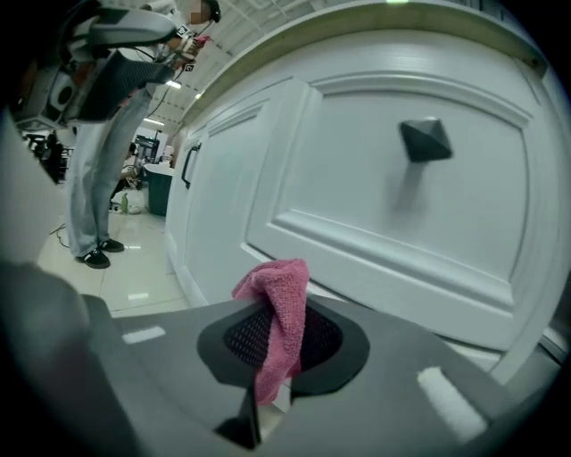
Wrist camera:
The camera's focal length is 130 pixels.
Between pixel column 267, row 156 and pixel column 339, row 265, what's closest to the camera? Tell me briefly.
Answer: Pixel column 339, row 265, I think.
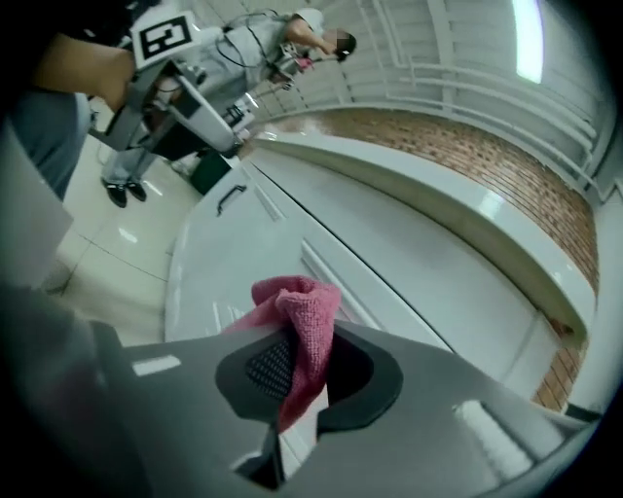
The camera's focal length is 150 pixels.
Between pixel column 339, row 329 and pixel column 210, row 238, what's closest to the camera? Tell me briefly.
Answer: Pixel column 339, row 329, I think.
